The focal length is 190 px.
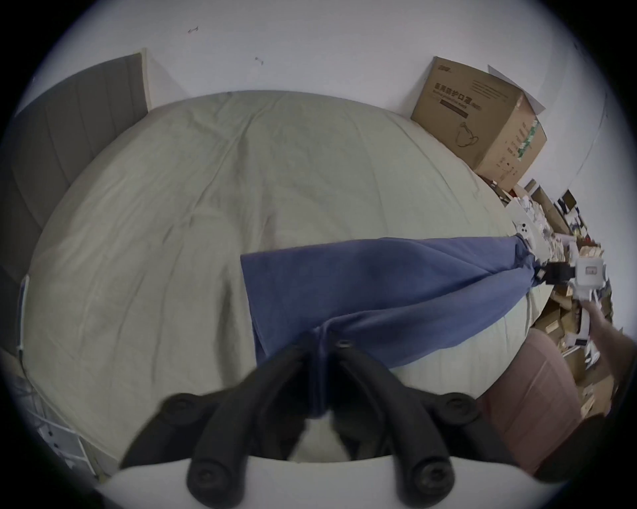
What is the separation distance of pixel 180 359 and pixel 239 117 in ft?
1.731

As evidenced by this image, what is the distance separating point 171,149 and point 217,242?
0.946 feet

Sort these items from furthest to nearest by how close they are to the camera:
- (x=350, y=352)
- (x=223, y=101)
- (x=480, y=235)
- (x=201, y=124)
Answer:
(x=223, y=101)
(x=201, y=124)
(x=480, y=235)
(x=350, y=352)

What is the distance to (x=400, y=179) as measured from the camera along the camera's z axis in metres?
0.320

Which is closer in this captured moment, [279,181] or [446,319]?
[446,319]

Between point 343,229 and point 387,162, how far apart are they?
0.810ft

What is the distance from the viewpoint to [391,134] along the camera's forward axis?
0.503m

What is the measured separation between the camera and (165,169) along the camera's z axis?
0.226 m

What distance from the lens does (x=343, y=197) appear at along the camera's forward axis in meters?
0.251

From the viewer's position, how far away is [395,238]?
21.7 cm

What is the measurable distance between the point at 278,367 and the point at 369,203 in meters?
0.239

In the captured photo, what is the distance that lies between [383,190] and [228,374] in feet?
1.025

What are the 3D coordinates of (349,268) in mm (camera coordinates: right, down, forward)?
(30, 12, 178)

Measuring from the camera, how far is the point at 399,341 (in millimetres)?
151

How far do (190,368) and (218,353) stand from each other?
0.094 feet

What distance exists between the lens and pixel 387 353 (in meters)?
0.147

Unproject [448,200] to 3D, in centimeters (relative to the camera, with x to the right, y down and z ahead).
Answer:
(27.6, -11.8, 33.1)

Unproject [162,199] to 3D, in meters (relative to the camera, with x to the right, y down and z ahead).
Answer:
(-0.214, -0.076, 0.192)

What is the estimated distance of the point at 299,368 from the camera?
0.074 metres

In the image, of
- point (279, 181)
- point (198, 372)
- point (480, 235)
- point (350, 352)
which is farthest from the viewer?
point (480, 235)

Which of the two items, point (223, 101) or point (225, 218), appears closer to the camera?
point (225, 218)

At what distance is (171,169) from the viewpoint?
22.8 centimetres

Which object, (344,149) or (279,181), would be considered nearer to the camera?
(279,181)
